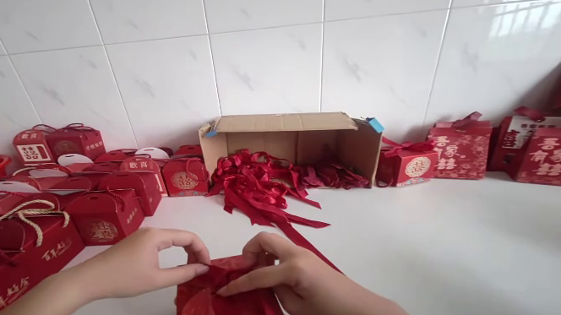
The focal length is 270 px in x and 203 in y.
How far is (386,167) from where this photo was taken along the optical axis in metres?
0.653

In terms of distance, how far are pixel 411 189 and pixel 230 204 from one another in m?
0.387

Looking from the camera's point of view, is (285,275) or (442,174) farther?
(442,174)

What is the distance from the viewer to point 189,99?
26.03 inches

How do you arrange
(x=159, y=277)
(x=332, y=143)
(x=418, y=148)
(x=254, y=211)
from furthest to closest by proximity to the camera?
(x=332, y=143), (x=418, y=148), (x=254, y=211), (x=159, y=277)

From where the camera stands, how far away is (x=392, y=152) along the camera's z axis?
2.046 feet

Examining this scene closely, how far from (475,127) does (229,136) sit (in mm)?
551

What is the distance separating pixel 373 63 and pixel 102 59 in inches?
25.33

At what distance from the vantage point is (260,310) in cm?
22.3

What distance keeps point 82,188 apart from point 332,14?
706mm

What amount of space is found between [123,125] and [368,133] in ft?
2.021

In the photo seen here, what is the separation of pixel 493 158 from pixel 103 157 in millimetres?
967

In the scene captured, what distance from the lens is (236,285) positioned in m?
0.233

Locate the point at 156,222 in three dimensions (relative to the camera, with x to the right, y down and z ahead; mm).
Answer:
(-651, 454, 1306)

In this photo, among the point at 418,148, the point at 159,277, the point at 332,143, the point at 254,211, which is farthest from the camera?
the point at 332,143

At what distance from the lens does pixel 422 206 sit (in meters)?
0.554

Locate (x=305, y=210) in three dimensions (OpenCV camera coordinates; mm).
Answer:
(45, 139, 543)

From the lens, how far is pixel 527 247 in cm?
43.7

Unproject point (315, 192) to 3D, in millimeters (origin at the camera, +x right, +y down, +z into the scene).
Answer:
(73, 104, 617)

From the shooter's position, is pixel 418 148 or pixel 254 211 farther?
pixel 418 148

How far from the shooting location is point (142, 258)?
21.2 cm

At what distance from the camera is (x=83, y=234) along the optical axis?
15.70 inches

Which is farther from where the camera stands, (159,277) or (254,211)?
(254,211)
